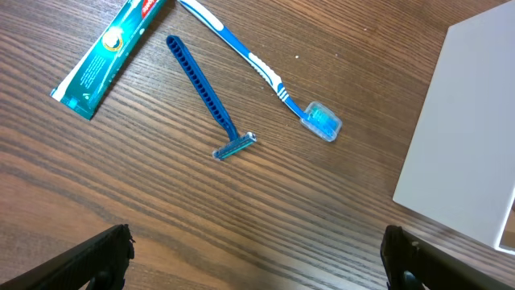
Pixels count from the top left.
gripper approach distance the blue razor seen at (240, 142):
0.135 m
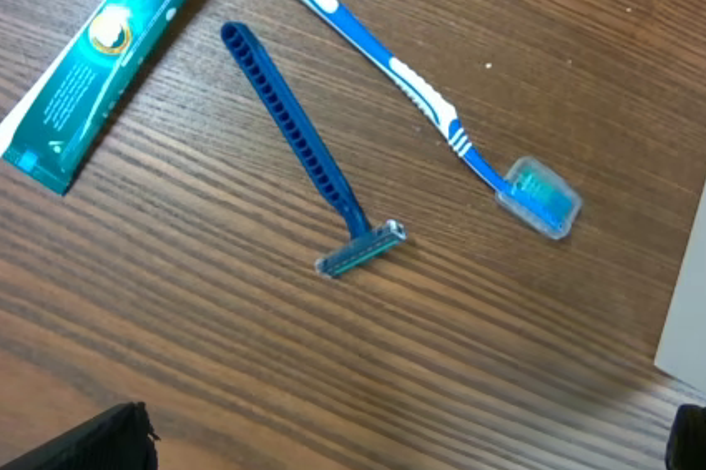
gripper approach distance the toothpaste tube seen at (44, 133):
0.141 m
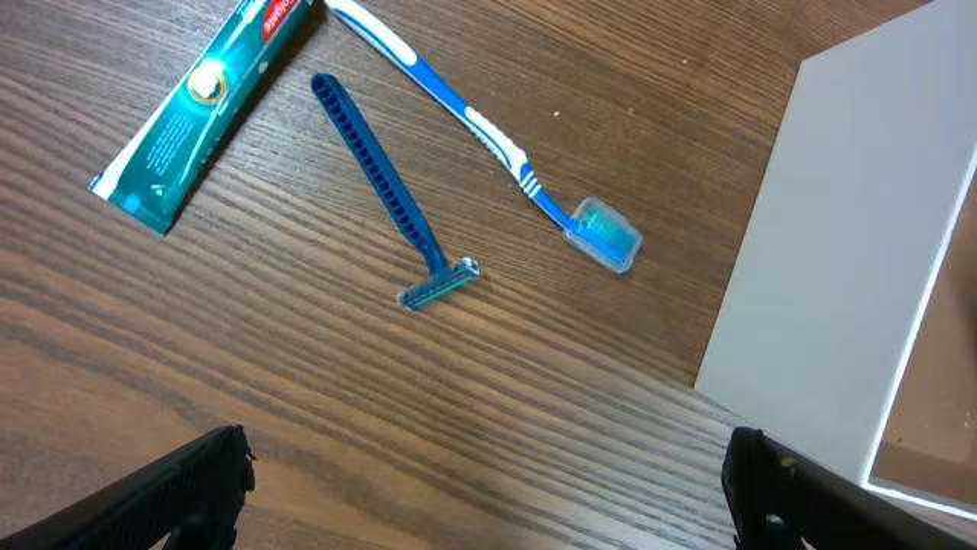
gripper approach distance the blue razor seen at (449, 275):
0.130 m
